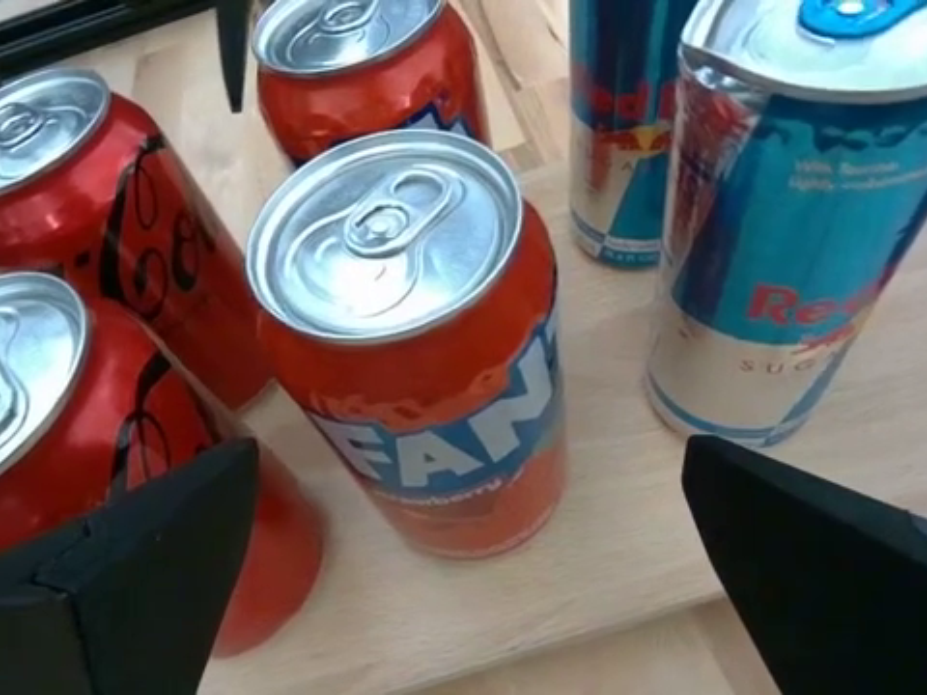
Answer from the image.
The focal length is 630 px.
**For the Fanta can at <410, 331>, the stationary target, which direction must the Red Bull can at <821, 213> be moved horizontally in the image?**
Left

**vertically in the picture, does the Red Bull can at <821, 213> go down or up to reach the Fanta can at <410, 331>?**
Down

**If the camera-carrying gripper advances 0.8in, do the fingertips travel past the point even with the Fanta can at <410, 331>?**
Yes

